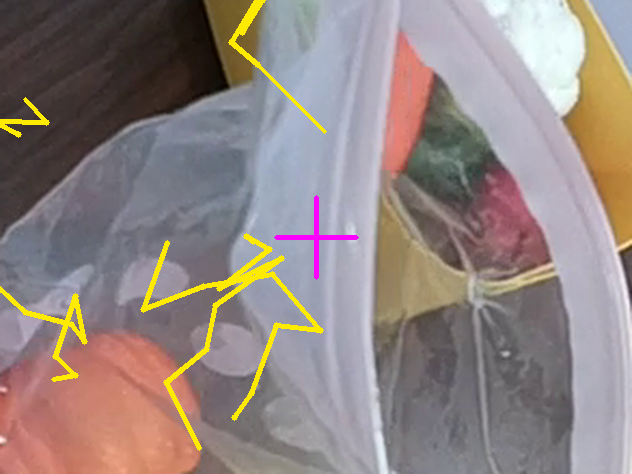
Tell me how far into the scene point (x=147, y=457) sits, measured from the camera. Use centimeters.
24.5 cm
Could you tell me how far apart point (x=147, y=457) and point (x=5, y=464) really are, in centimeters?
5.6 cm
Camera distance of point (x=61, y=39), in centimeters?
38.9 cm
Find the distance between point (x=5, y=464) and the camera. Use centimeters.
24.5 cm
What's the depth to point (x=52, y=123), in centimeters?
36.9 cm
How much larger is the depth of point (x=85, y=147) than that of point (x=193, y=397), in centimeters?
11.9 cm
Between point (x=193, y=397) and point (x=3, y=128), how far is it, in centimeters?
19.4 cm
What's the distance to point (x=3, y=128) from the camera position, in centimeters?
35.6 cm
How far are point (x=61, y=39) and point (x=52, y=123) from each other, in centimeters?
5.6 cm
